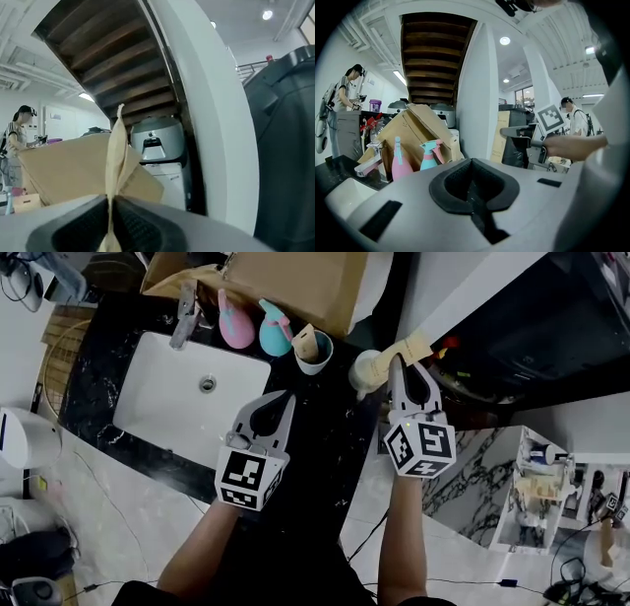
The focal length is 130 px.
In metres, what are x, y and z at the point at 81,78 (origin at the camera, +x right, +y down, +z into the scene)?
(-1.091, -0.738, 1.645)

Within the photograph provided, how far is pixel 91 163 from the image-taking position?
36.9 cm

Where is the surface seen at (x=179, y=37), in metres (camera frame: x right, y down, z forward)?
(0.129, -0.422, 0.585)

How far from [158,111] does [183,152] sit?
47.15 inches

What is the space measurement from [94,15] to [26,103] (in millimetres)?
2095

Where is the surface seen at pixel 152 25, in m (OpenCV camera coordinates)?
(0.013, -1.098, 1.272)

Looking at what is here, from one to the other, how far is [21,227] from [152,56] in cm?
180.6

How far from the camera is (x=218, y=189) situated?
0.488m

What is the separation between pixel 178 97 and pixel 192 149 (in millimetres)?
792

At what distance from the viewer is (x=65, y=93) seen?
7.953 ft

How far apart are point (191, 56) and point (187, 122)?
1.758 meters

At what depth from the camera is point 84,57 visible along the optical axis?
1.400m

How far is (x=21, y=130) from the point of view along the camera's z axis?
0.895 metres

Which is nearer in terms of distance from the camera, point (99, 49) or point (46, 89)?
point (99, 49)

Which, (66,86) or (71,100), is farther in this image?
(71,100)

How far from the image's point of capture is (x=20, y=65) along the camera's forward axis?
1.136 meters

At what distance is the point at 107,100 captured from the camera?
203.4cm

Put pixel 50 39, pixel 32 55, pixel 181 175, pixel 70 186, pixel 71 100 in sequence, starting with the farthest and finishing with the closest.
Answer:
pixel 71 100 → pixel 32 55 → pixel 50 39 → pixel 181 175 → pixel 70 186

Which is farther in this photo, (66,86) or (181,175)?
(66,86)

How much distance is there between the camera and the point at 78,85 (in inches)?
91.23

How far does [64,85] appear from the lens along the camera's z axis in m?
2.079

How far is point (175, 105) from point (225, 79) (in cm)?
181.3

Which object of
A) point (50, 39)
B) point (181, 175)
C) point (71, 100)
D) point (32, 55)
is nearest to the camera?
point (181, 175)
